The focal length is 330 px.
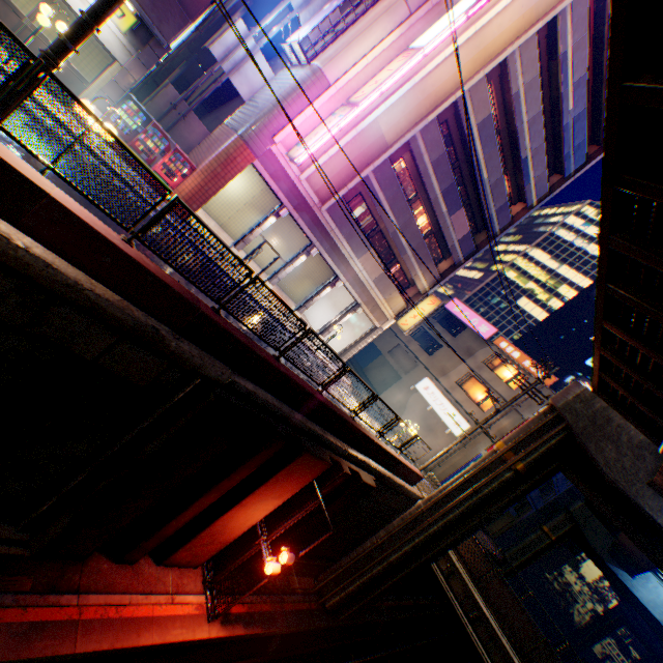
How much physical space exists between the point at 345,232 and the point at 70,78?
42.1 feet

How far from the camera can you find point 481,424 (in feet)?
57.9

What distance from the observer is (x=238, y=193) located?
2278cm

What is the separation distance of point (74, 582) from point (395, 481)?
11.6 m

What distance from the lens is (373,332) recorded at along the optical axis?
24.8 m

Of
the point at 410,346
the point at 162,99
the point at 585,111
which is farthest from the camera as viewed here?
the point at 410,346

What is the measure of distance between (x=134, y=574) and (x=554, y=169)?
32.1m

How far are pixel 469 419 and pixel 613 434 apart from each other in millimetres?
15229

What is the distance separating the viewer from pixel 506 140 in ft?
69.4

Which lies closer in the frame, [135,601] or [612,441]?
[135,601]

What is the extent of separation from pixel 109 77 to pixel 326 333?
16472mm

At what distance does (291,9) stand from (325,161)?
32.6ft

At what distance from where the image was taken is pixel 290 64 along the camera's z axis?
55.7 ft

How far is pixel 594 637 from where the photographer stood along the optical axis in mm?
57188

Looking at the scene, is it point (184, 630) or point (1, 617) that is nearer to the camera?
point (1, 617)

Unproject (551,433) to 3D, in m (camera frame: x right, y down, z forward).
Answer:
(9.42, 4.37, 14.19)

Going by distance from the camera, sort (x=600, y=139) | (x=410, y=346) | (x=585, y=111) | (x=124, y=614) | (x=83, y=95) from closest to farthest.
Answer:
(x=124, y=614)
(x=83, y=95)
(x=585, y=111)
(x=600, y=139)
(x=410, y=346)

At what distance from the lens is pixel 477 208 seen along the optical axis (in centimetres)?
2341

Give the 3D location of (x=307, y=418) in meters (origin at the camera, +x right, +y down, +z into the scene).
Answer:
(-0.78, 2.77, 10.60)

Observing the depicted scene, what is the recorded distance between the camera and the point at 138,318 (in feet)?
20.7

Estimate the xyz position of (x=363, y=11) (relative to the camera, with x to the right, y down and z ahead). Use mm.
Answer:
(1454, -14709, 15258)

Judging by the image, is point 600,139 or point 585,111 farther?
point 600,139

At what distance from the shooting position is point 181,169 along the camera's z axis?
1507 cm
